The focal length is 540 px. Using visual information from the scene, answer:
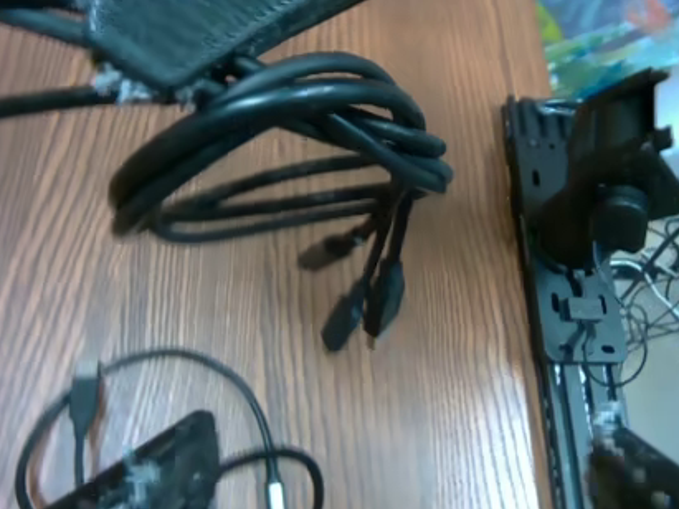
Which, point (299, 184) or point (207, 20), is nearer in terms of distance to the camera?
point (207, 20)

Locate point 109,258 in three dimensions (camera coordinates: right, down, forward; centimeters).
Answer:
(-15.5, 0.3, 39.1)

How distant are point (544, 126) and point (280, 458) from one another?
351 mm

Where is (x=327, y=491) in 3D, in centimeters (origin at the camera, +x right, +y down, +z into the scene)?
(-0.6, 15.0, 34.4)

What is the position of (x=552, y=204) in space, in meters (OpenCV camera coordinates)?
(0.156, -0.037, 0.376)

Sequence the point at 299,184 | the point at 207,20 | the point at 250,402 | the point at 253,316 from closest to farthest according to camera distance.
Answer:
the point at 207,20 → the point at 250,402 → the point at 253,316 → the point at 299,184

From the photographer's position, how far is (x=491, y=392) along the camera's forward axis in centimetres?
38.1

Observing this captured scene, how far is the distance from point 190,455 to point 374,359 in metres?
0.303

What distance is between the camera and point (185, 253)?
399 millimetres

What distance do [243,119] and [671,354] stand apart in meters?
1.561

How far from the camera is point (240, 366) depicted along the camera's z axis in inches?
14.58

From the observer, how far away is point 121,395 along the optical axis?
1.165 ft

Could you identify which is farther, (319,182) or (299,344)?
(319,182)

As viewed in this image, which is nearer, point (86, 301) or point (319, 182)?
point (86, 301)

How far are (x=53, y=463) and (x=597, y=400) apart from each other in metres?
0.352

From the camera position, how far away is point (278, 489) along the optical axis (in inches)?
13.39

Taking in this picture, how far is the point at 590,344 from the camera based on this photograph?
1.221ft

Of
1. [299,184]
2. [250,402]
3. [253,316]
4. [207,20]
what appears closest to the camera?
[207,20]

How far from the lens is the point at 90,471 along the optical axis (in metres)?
0.336

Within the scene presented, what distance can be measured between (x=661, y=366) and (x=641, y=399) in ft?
0.390

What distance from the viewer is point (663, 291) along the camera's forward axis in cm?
140.6

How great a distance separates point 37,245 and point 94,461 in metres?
0.150

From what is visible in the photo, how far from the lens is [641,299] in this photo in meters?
1.385
